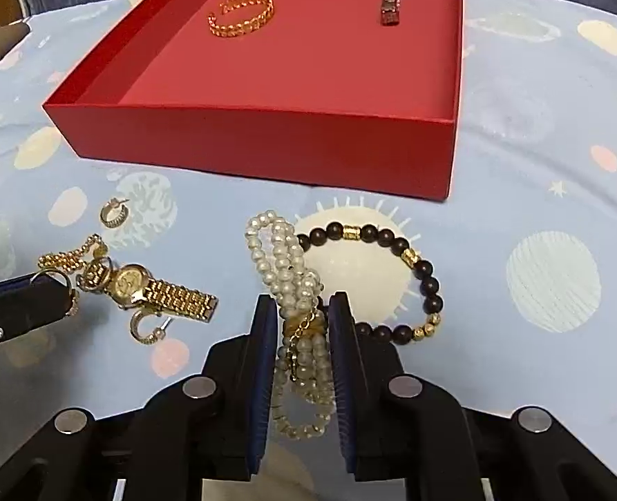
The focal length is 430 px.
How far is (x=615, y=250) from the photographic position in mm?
164

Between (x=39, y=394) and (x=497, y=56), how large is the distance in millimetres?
335

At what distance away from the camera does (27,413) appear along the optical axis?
0.559 feet

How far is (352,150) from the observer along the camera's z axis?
0.180 metres

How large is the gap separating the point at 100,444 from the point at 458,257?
0.158m

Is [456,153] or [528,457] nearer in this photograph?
[528,457]

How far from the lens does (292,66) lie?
0.268m

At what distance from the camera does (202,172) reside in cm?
23.0

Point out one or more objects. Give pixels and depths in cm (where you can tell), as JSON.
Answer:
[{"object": "red tray", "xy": [274, 148], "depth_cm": 19.4}, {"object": "gold bangle", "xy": [241, 17]}, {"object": "gold watch", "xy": [157, 293], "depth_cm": 19.2}, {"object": "dark bead bracelet", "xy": [389, 279]}, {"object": "pearl bracelet", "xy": [291, 293]}]

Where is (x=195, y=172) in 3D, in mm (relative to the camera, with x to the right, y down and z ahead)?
(-64, -43, 231)

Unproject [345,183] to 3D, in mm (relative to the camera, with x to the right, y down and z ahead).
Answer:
(18, -32, 203)

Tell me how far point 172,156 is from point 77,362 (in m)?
0.123

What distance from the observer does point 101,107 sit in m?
0.202

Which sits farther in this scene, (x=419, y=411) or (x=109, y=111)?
(x=109, y=111)

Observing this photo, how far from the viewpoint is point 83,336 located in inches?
7.47

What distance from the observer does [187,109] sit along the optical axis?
185mm

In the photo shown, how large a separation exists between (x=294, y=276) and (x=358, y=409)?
6.3 cm

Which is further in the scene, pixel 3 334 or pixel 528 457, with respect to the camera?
pixel 3 334
